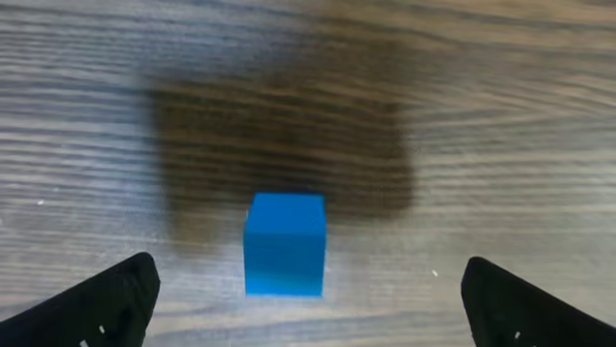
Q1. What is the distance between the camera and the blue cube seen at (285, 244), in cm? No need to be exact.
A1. 10 cm

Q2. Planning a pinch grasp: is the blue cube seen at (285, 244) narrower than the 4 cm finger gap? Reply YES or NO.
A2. YES

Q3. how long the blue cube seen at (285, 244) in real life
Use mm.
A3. 36 mm

